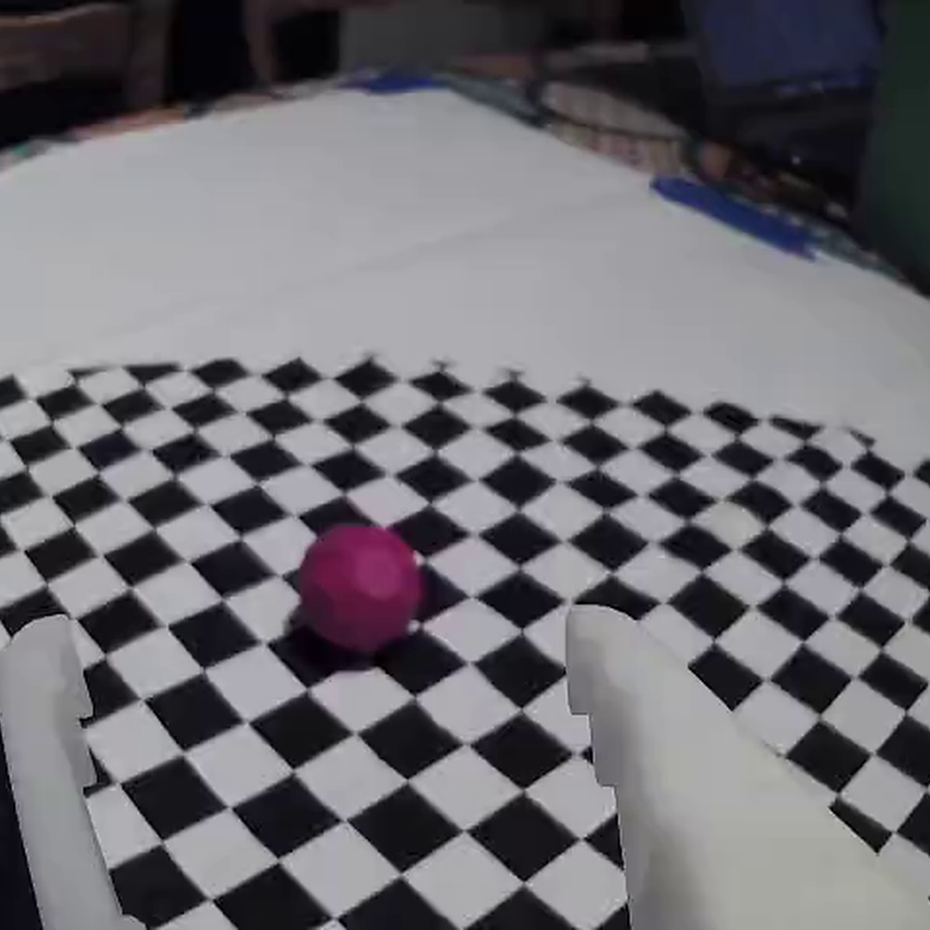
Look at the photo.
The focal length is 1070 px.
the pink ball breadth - 3.1 centimeters
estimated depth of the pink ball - 26.8 centimeters
